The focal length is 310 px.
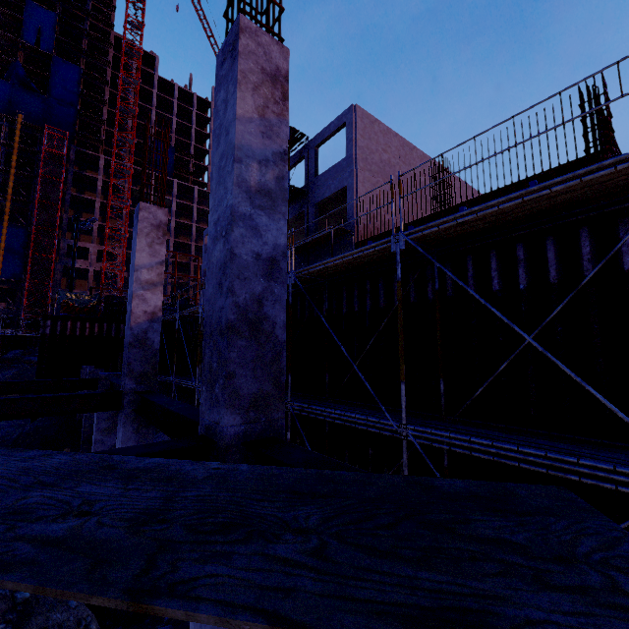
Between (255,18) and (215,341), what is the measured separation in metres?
3.41

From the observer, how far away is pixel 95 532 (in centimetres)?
129

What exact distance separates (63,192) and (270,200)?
213 feet

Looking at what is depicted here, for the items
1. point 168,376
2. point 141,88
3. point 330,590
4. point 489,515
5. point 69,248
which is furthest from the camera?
point 141,88

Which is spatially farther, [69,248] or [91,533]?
[69,248]

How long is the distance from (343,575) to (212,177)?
11.5ft

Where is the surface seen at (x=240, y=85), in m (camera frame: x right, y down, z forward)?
(-0.72, -2.24, 3.07)

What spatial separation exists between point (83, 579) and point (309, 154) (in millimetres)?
23210

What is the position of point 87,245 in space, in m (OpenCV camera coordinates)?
(-37.32, -11.41, 51.81)

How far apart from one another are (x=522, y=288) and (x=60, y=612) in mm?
8310

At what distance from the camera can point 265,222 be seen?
310 centimetres

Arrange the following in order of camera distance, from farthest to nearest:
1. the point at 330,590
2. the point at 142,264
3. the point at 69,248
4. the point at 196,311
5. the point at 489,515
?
1. the point at 69,248
2. the point at 196,311
3. the point at 142,264
4. the point at 489,515
5. the point at 330,590

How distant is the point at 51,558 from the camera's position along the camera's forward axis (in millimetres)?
1118

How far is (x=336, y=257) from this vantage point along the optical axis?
26.8 ft

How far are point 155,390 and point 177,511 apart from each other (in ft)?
20.0

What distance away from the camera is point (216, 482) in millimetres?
1798

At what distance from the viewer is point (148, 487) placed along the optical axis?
1.72 meters

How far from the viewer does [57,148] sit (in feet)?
172

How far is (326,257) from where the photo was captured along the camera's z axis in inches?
740

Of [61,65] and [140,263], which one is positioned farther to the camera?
[61,65]

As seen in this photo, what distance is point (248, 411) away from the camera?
2.78 meters

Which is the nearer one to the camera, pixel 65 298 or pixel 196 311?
pixel 196 311

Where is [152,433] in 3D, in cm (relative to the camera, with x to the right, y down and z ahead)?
(-345, 255, 671)
